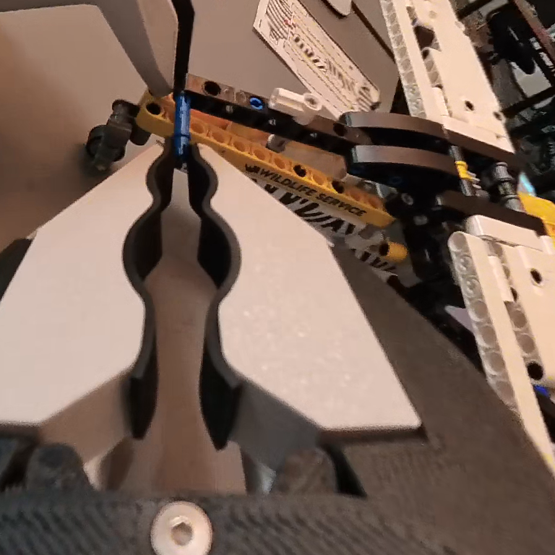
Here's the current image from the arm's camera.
Question: Who is nearer to the camera, the spot at column 33, row 253 or the spot at column 38, row 81?
Answer: the spot at column 33, row 253

Question: I need to know which is nearer the camera, the spot at column 411, row 434 or the spot at column 481, row 47.
Answer: the spot at column 411, row 434

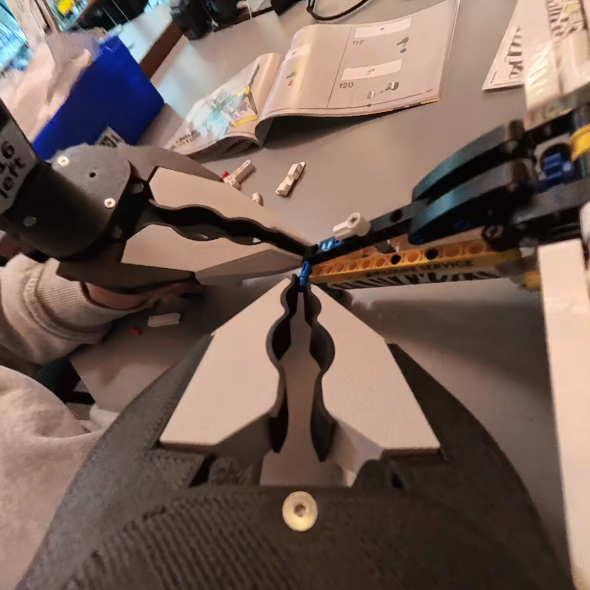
Question: Who is nearer to the camera, the spot at column 482, row 326 or the spot at column 276, row 542?
Answer: the spot at column 276, row 542

Question: I need to know which is nearer the camera, the spot at column 115, row 204 or the spot at column 400, row 243.
Answer: the spot at column 400, row 243

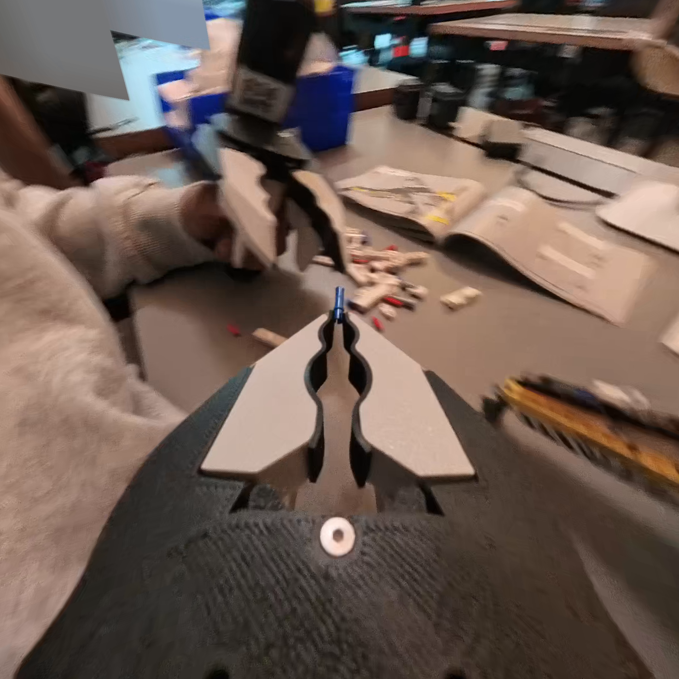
Question: Who is nearer to the camera, the spot at column 103, row 279 or the spot at column 620, row 574?
Answer: the spot at column 620, row 574

Question: I need to know which is nearer the camera, the spot at column 113, row 311 or the spot at column 173, row 362.
Answer: the spot at column 173, row 362

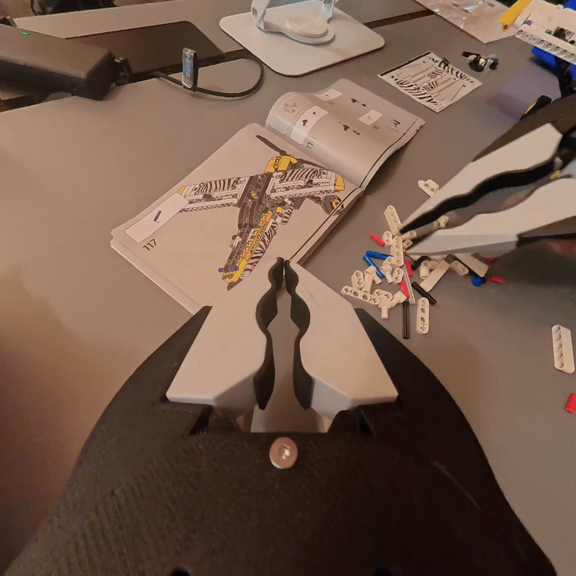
Question: Who is nearer to the camera, the spot at column 439, row 333 or the spot at column 341, row 86?
Answer: the spot at column 439, row 333

Question: I need to know which is nearer the camera, the spot at column 518, row 171 or the spot at column 562, row 267.
Answer: the spot at column 518, row 171

